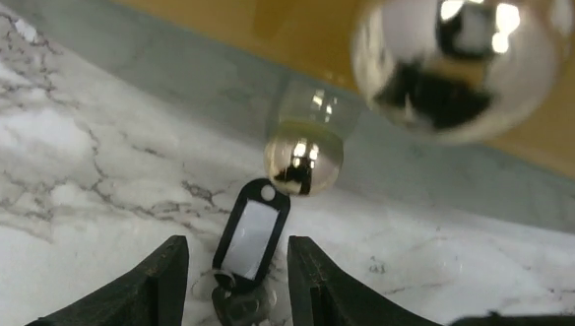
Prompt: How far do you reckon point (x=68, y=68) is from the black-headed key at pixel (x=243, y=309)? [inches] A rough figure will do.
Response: 5

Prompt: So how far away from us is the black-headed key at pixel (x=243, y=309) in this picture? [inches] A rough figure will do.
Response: 7

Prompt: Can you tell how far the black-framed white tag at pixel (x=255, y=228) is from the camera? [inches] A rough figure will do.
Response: 7

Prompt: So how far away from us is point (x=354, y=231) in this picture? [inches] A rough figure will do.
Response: 7

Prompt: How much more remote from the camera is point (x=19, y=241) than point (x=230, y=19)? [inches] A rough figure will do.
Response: 3

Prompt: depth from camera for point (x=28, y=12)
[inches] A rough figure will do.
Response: 7

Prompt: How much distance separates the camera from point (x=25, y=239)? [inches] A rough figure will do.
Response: 6

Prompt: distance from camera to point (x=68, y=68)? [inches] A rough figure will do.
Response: 7

